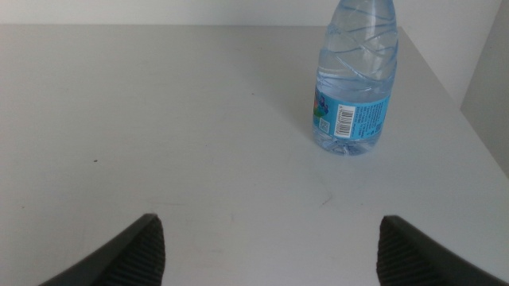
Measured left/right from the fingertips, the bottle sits 7.5 cm to the right.
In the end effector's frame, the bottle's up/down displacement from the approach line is 2.0 cm up.
